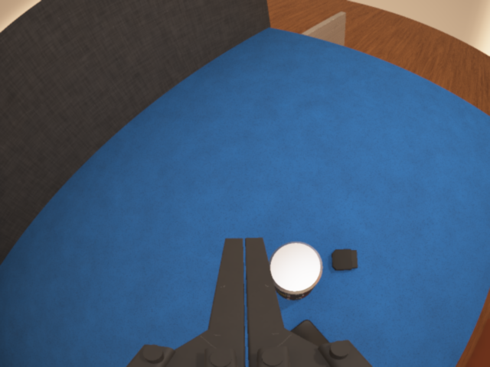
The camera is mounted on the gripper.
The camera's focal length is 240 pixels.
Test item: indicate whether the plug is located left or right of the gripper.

To grasp the plug, the jaws have to slide right.

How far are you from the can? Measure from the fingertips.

The separation between the fingertips and the can measures 23 centimetres.

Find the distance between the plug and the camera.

The camera is separated from the plug by 39 centimetres.

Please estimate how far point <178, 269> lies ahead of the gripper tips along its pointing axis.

The remaining forward travel before the fingers are even with point <178, 269> is 29 centimetres.

